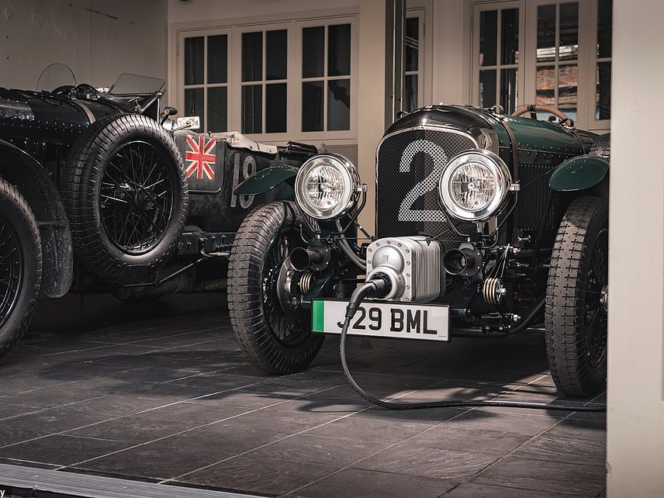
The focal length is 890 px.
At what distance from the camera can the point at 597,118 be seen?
881cm

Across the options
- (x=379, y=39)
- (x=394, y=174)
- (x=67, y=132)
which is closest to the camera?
(x=394, y=174)

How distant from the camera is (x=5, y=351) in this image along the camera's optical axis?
420 centimetres

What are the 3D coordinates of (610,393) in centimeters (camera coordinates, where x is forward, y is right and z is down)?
(199, 62, 32)

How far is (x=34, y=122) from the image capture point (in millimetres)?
4905

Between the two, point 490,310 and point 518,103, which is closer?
point 490,310

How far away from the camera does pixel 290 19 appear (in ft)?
32.2

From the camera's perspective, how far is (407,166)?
4067 millimetres

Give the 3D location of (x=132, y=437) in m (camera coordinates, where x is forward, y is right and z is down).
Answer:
(2.89, -0.65, 0.61)

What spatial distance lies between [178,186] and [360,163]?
3.43m

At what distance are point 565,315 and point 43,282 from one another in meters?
2.70

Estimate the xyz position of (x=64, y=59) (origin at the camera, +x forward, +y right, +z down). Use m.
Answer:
(8.66, -2.59, -1.84)

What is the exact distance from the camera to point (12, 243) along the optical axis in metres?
4.27

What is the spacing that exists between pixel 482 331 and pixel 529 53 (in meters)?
6.05

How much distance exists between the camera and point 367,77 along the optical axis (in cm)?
820

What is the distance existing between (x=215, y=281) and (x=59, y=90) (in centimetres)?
167

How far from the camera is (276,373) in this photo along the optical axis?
160 inches

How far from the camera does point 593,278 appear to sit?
12.3ft

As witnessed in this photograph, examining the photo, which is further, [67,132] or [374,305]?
[67,132]

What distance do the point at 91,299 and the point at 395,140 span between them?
170 inches

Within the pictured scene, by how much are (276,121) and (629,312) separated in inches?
325

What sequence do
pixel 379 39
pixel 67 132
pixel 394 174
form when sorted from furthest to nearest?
1. pixel 379 39
2. pixel 67 132
3. pixel 394 174

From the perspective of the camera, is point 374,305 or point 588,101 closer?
point 374,305
